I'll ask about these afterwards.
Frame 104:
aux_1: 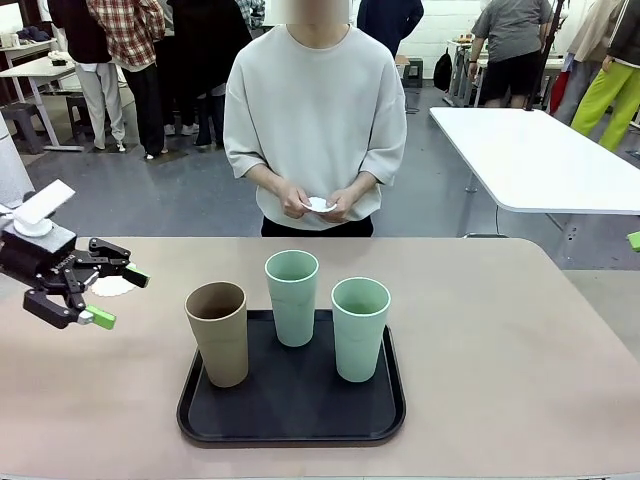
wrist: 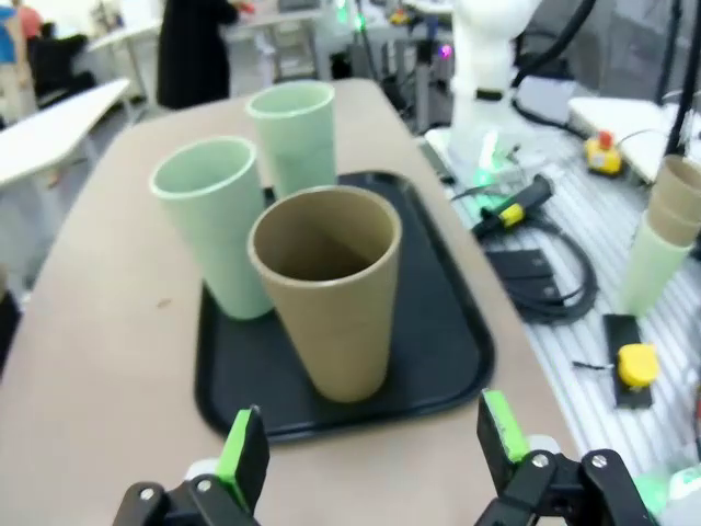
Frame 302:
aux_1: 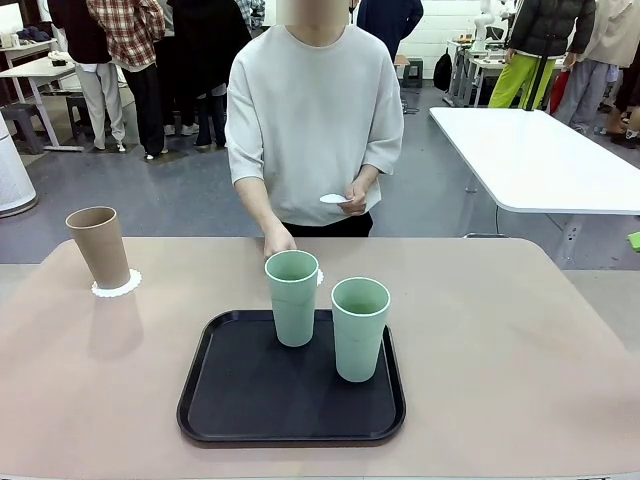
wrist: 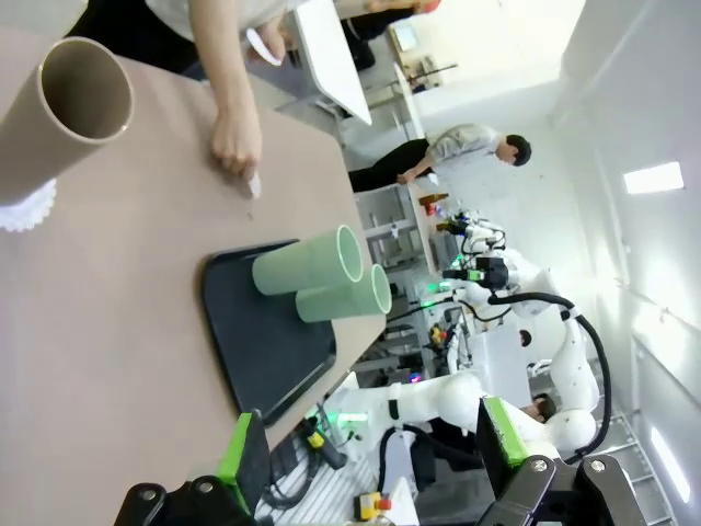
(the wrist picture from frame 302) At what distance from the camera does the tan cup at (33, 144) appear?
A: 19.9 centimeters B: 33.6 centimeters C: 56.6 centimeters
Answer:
A
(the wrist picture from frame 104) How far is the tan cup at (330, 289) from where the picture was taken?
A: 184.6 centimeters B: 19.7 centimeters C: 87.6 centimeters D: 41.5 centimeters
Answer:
B
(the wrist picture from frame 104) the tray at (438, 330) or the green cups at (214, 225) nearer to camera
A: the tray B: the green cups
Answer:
B
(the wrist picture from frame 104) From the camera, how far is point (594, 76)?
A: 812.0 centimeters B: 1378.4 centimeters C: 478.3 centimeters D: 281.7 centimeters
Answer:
D
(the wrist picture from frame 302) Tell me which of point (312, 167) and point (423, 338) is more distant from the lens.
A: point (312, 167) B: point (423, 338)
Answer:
B
